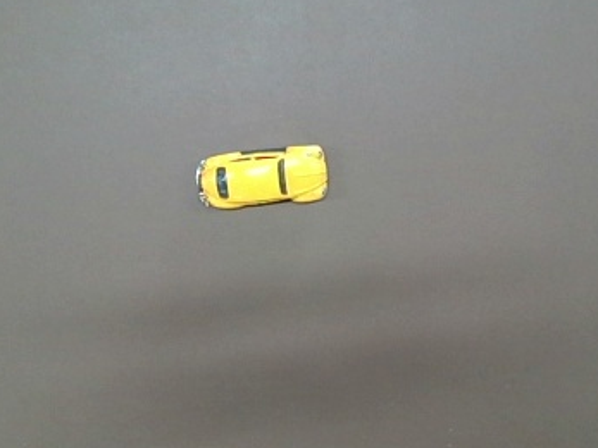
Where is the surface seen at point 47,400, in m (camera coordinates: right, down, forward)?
(-0.228, 0.160, 0.599)

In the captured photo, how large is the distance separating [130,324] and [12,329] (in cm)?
10.4

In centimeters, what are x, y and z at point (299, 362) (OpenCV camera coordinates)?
(0.0, 12.5, 59.9)

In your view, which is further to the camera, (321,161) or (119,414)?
(119,414)

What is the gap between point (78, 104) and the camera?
1.849 ft

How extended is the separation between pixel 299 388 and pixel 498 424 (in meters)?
0.19

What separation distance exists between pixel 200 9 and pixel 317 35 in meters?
0.10

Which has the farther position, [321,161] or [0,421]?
[0,421]

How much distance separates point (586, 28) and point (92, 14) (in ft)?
1.36

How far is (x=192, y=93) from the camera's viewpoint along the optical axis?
1.853ft

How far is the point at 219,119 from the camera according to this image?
0.57 metres

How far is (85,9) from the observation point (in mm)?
553

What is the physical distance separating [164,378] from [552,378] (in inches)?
13.85

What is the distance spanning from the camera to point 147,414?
60.2 centimetres

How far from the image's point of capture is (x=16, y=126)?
0.56 meters

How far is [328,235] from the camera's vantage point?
584 mm

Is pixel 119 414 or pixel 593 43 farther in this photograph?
pixel 119 414

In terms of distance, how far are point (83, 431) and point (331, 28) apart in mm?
420

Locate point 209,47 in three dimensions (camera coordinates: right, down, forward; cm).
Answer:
(-7.5, -14.7, 56.0)

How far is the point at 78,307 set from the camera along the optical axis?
588mm

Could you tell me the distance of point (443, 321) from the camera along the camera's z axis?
596 mm
